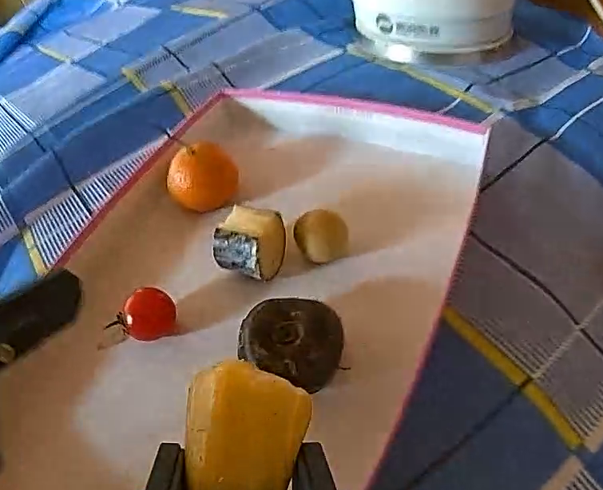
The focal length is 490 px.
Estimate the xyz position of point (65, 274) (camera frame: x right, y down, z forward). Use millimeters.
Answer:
(-69, 7, 133)

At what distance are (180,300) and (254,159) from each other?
0.382 feet

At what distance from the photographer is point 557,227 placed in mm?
250

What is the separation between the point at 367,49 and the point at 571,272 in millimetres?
280

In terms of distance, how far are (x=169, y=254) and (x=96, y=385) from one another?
0.279 ft

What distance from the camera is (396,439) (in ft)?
0.594

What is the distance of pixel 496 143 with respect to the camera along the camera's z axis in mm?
300

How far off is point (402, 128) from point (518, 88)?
142mm

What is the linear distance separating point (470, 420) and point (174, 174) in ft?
0.657

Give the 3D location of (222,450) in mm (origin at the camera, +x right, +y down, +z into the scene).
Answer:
(-16, 44, 97)

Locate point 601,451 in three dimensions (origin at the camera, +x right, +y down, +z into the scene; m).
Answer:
(0.131, 0.080, 0.167)

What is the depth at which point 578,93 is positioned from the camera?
13.53 inches

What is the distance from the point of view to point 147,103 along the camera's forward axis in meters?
0.371

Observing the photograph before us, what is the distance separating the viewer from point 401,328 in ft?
0.705

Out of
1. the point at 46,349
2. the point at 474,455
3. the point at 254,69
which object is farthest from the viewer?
the point at 254,69

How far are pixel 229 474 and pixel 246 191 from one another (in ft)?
0.707

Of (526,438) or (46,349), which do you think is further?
(46,349)

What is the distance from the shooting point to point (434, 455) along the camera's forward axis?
0.175 meters

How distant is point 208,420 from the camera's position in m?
0.100

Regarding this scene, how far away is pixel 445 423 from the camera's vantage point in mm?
183

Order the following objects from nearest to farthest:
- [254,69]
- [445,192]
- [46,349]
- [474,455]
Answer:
[474,455], [46,349], [445,192], [254,69]

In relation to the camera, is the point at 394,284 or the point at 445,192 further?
the point at 445,192
